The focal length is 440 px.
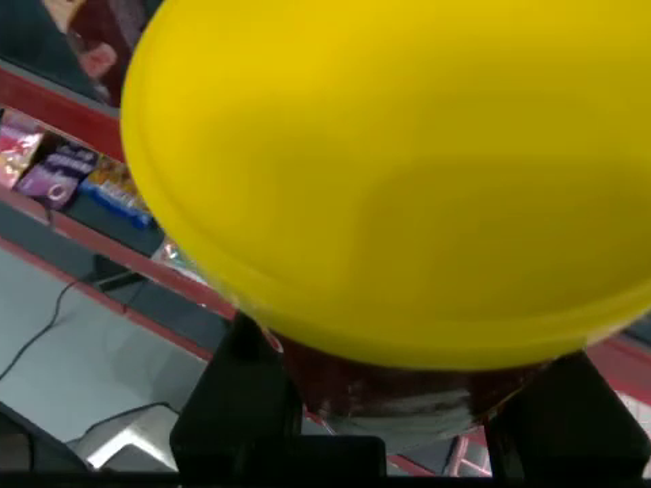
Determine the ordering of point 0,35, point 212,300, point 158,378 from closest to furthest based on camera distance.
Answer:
point 0,35 → point 212,300 → point 158,378

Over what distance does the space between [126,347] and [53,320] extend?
0.761 ft

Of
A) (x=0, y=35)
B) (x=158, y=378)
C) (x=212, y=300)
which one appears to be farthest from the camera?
(x=158, y=378)

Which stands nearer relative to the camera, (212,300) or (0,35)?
(0,35)

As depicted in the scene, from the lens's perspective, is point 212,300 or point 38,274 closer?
point 212,300

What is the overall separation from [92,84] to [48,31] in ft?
0.44

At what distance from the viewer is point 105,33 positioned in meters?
0.32

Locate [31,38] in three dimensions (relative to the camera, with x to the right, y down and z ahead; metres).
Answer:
(-0.277, -0.194, 0.443)

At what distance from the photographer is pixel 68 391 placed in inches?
47.30

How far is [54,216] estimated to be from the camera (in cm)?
84.4

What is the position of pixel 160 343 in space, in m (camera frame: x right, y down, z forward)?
(-0.434, 0.261, 1.219)

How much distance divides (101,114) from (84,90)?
0.04m

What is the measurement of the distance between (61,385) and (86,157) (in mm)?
666

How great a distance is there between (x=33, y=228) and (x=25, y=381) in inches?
15.87

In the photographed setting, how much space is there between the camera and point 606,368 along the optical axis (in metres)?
0.30

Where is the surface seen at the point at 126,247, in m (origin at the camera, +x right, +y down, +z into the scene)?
(-0.341, 0.005, 0.796)

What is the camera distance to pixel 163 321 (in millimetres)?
1150

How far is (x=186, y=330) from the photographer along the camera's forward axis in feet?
3.73

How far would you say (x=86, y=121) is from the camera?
40.6 cm

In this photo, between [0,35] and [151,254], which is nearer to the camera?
[0,35]

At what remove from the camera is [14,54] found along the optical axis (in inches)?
16.96

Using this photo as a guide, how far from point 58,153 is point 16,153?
75mm

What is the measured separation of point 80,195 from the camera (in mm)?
842
